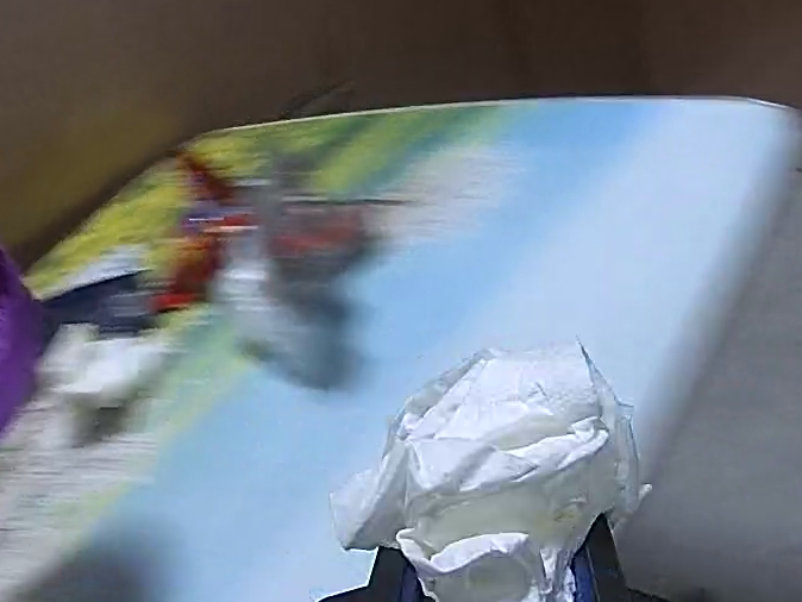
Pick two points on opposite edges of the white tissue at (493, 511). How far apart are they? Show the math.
Physical size ≈ 4.3 cm
Endpoints: (423, 585), (612, 390)
Size in pixels = √((612 - 423)² + (585 - 390)²) = 272 px
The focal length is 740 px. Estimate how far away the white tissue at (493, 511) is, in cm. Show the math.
Depth = focal length × physical size / size in pixels = 740 × 4.3 / 272 = 11.7 cm
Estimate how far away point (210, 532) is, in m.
0.261
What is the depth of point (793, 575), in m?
0.644
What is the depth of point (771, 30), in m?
1.004
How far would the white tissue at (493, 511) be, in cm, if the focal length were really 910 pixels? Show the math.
Depth = focal length × physical size / size in pixels = 910 × 4.3 / 272 = 14.4 cm
